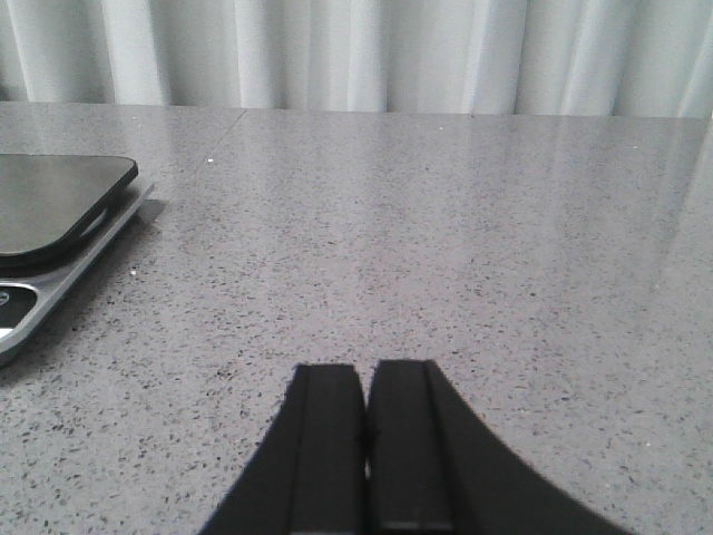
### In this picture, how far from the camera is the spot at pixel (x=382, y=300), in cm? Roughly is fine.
Approximately 29 centimetres.

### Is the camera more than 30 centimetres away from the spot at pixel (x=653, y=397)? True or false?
False

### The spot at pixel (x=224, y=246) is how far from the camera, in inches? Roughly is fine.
Roughly 14 inches.

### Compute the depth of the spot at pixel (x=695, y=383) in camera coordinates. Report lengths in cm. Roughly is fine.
About 24 centimetres.

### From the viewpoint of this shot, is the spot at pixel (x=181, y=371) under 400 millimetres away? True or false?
True

